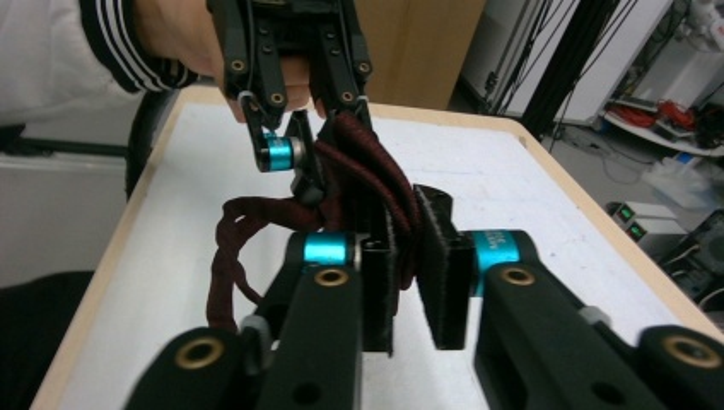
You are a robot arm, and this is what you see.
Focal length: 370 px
Looking at point (514, 214) and point (29, 228), the one further back is point (29, 228).
The image puts point (367, 378) at a depth of 25.8 centimetres.
In this image, the depth of point (106, 229) is roughly 121.6 centimetres.
The z-distance from the camera to point (202, 229) is 33.4 centimetres.
Point (296, 33) is at a depth of 19.3 centimetres.
